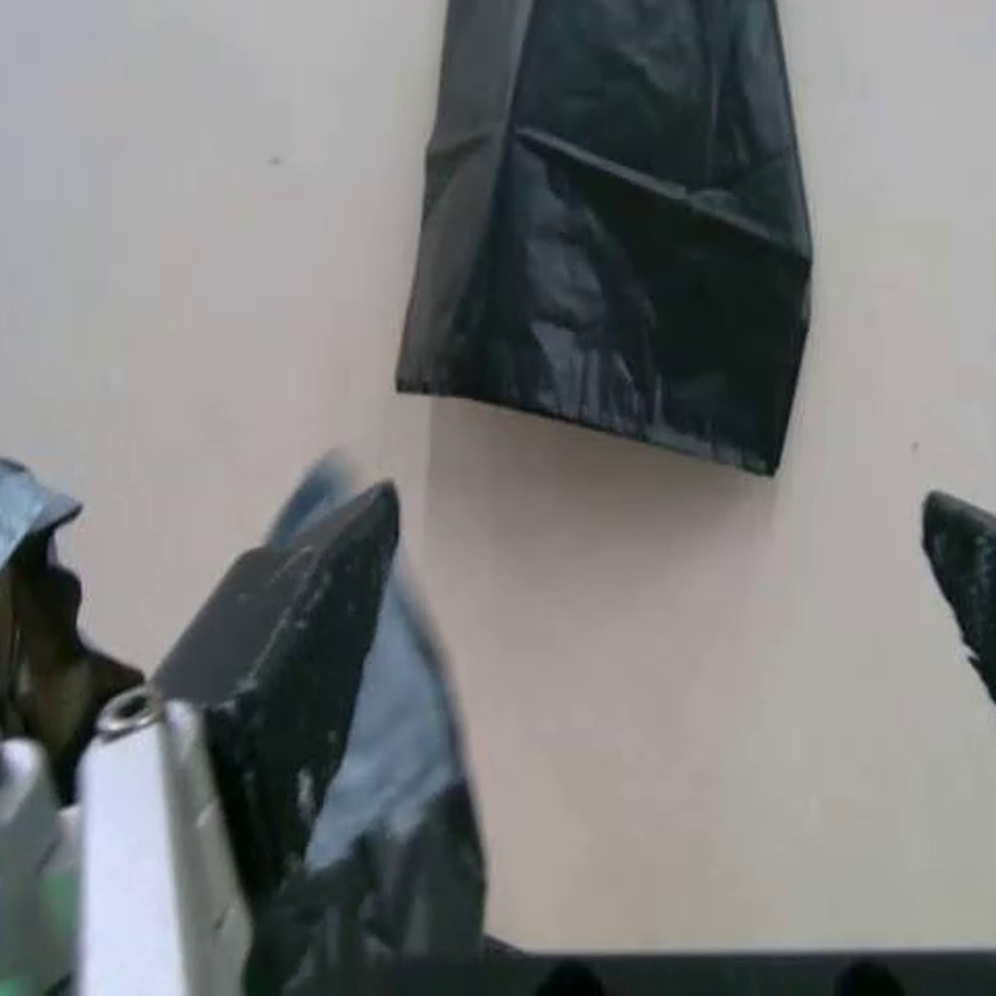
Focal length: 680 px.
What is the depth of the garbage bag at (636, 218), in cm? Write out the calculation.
Actual size ~ 24.7 cm
Edge pixels: (425, 188), (809, 243)
Size in pixels = sqrt((809 - 425)**2 + (243 - 188)**2) = 388 px
Distance = focal length * actual size / size in pixels = 680 * 24.7 / 388 = 43.3 cm
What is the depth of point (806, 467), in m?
0.457
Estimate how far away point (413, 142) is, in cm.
49.4
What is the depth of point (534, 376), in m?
0.395
